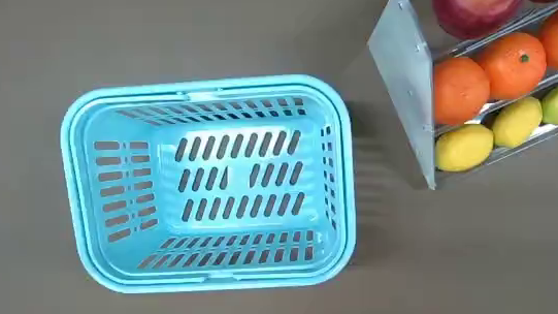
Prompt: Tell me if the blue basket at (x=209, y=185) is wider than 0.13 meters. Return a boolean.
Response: true

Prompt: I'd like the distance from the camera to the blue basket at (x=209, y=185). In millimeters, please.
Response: 625

